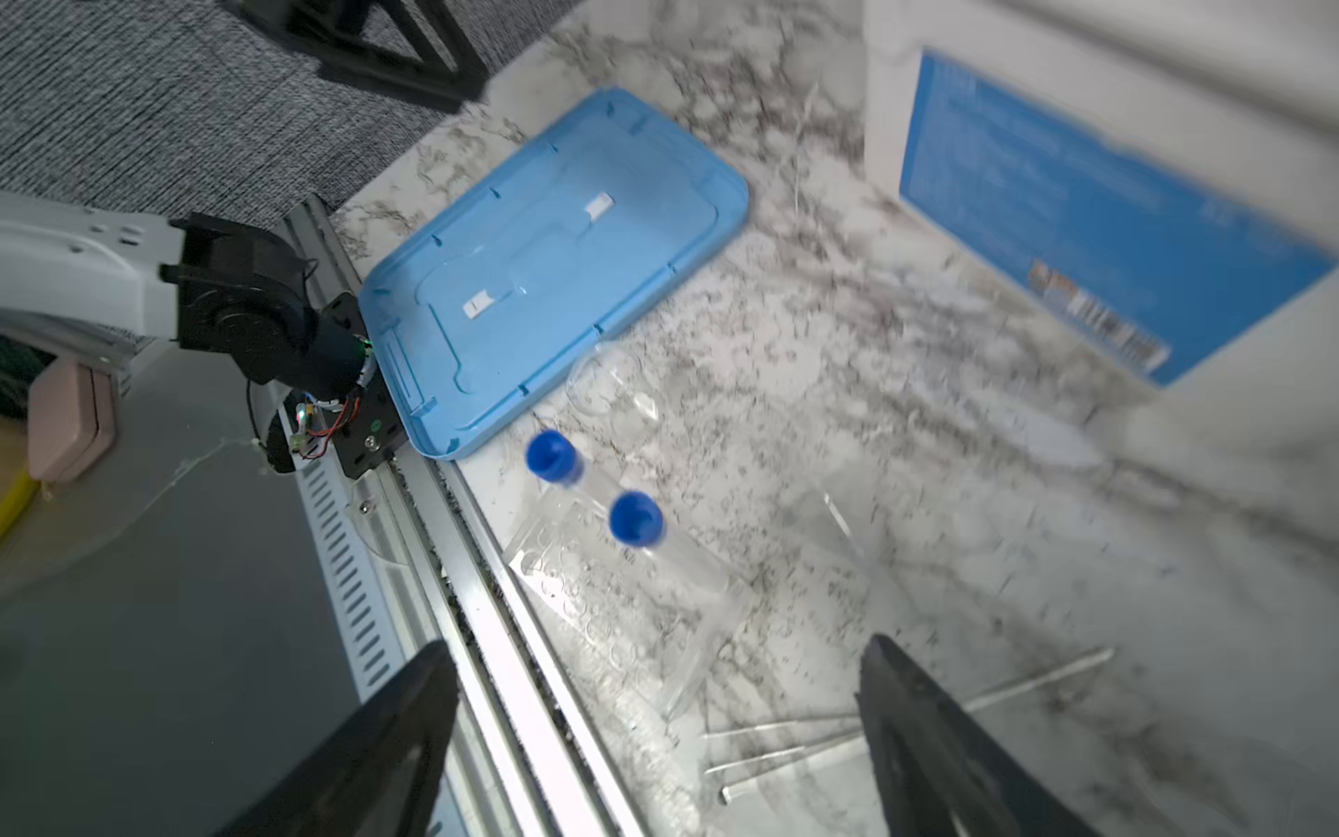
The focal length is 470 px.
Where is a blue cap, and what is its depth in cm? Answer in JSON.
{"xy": [634, 513], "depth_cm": 14.4}
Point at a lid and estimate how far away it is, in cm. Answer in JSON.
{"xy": [574, 236], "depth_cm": 42.4}
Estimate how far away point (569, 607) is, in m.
0.302
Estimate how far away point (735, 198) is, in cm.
38.8
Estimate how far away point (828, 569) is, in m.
0.268
